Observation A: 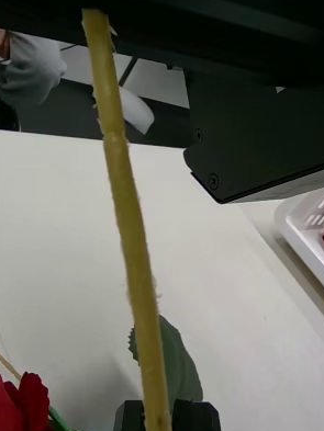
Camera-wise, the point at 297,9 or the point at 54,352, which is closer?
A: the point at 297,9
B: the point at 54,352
A
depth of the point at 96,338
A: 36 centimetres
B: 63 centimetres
A
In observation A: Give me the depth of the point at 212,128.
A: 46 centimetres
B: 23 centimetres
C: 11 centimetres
C
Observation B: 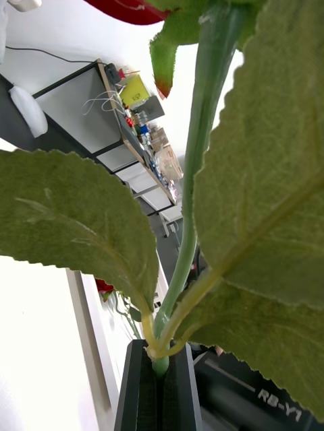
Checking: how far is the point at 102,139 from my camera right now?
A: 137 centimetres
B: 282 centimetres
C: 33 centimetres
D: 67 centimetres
B
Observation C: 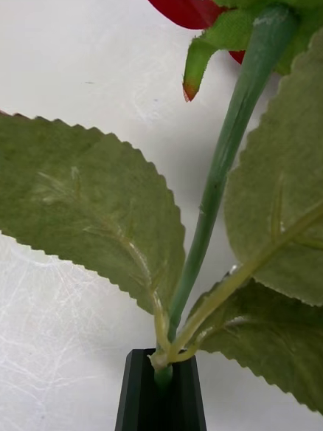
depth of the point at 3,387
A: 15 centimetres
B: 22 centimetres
A
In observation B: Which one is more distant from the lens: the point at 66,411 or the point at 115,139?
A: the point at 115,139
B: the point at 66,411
A
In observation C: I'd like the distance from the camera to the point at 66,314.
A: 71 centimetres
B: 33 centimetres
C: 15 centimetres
C
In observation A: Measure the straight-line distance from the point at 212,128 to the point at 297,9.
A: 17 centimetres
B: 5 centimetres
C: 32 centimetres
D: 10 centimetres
B
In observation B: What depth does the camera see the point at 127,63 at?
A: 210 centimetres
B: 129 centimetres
A
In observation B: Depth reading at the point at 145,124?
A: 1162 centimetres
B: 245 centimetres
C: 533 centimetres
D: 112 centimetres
B
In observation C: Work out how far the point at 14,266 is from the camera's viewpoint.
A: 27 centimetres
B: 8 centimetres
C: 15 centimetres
C
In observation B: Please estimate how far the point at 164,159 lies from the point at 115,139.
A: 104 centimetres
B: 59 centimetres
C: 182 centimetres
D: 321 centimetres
B
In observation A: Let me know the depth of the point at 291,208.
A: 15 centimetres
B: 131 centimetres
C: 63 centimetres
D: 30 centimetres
C
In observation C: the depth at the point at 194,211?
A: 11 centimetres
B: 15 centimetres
B
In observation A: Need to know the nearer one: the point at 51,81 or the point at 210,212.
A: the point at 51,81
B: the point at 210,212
B
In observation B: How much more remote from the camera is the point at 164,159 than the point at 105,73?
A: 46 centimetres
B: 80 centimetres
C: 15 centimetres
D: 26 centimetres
B
